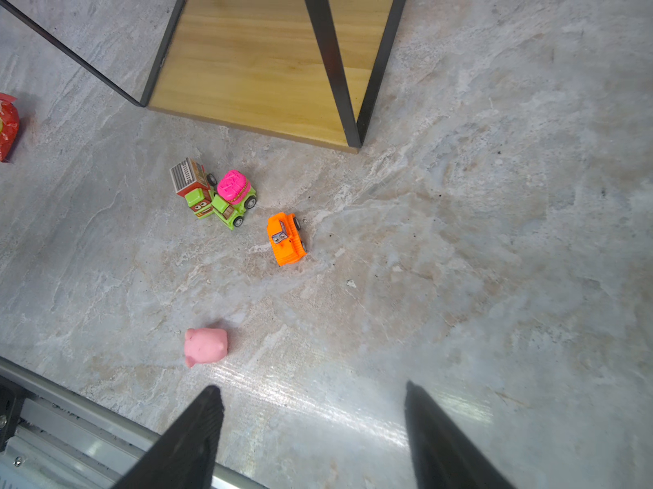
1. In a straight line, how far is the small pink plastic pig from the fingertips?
0.193 meters
